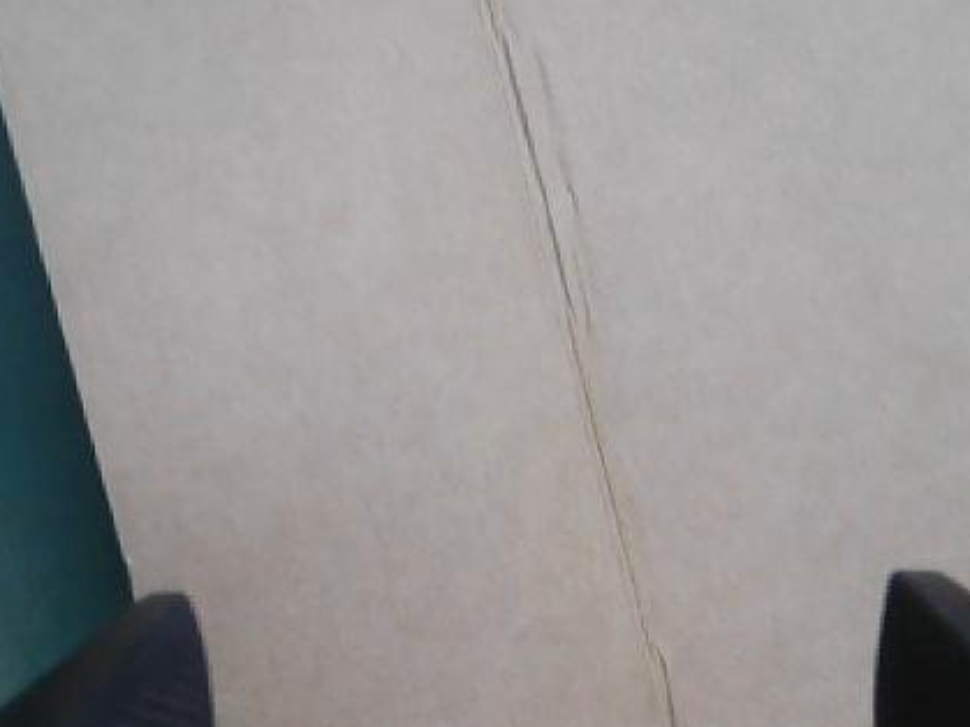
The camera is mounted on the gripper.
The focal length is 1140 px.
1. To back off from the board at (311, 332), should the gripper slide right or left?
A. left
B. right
B
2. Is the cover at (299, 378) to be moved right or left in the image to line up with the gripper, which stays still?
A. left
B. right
B
